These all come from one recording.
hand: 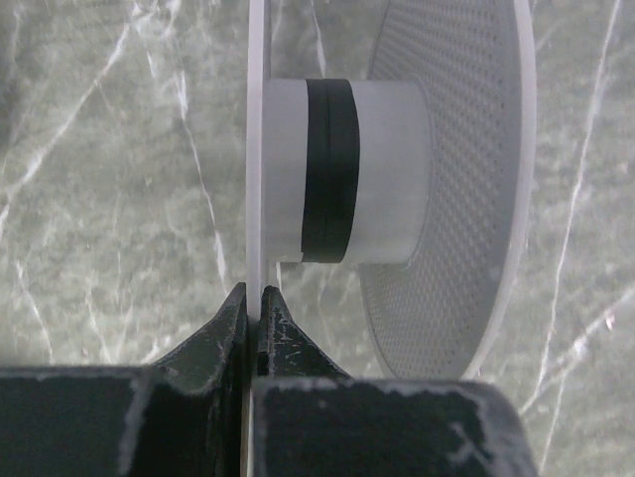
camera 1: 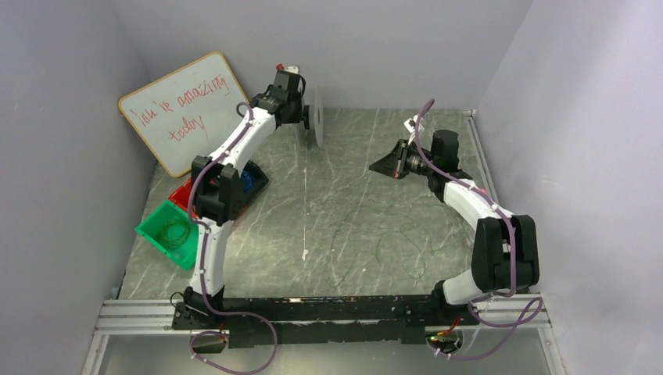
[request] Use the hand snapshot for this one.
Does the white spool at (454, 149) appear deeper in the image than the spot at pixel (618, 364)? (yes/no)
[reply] No
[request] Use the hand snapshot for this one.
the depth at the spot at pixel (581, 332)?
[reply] 13.8 in
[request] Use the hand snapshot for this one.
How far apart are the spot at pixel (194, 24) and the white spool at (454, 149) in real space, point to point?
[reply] 8.8 in
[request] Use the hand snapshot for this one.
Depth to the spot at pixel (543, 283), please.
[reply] 13.5 in
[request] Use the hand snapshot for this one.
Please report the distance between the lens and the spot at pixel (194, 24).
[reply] 11.2 in
